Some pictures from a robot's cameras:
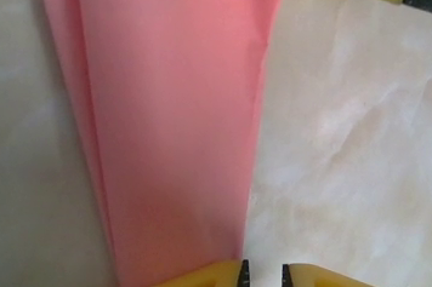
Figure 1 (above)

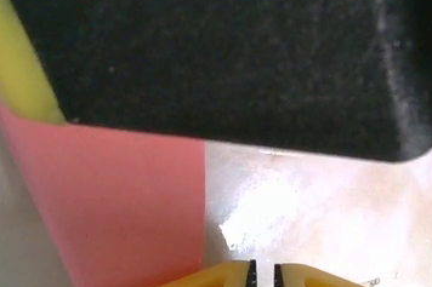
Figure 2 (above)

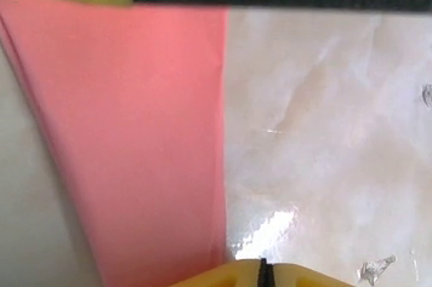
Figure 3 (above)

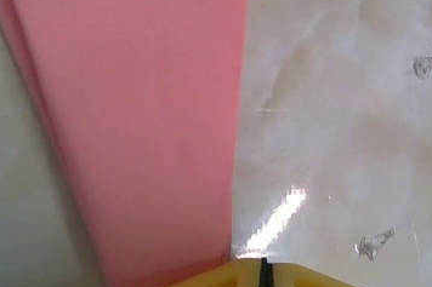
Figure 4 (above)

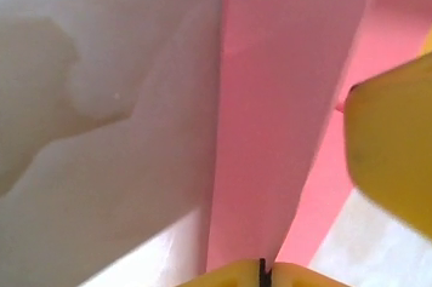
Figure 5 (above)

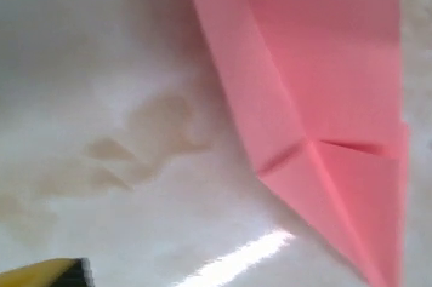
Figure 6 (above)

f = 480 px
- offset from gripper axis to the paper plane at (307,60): Right by 16 millimeters, then up by 6 millimeters
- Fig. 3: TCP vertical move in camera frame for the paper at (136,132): Up
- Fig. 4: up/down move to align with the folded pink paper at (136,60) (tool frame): Up by 42 millimeters
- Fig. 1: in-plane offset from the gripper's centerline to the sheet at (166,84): Left by 17 millimeters, then up by 40 millimeters
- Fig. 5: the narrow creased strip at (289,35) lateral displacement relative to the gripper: Right by 4 millimeters
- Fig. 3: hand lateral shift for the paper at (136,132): Left by 24 millimeters
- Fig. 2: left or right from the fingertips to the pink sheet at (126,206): Left
